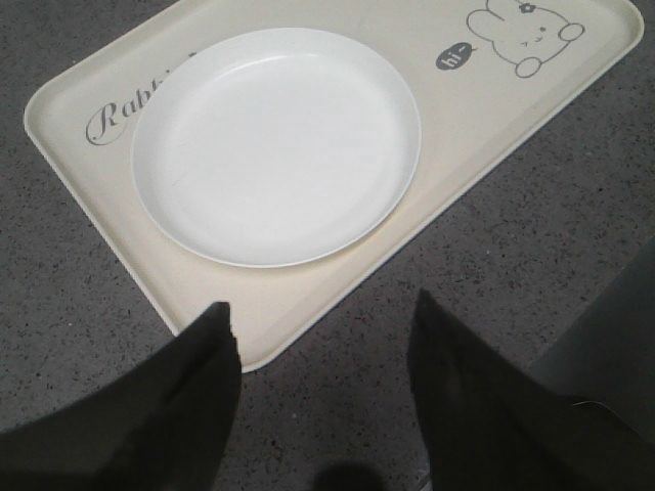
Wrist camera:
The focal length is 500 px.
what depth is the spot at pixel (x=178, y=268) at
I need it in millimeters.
304 millimeters
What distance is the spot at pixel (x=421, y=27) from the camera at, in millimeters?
376 millimeters
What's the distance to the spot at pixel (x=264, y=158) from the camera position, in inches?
13.1 inches
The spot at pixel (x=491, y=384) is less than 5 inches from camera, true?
Yes
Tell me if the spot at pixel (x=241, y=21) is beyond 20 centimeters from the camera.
Yes
